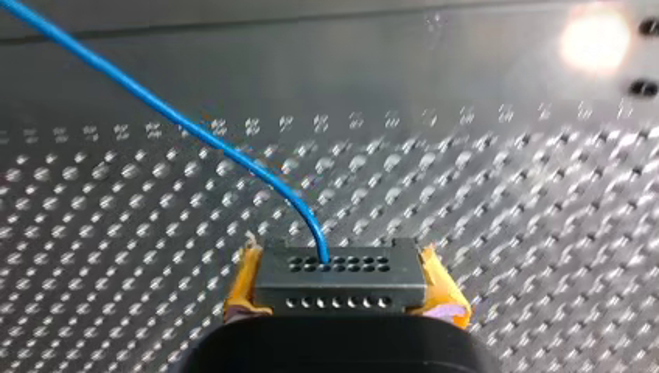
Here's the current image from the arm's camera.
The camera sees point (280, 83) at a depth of 25.8 cm.
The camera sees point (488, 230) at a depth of 27.5 cm.
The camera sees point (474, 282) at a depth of 28.8 cm.
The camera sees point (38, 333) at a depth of 34.5 cm.
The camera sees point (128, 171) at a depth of 28.9 cm.
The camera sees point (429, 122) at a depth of 25.6 cm.
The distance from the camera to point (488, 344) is 30.3 cm.
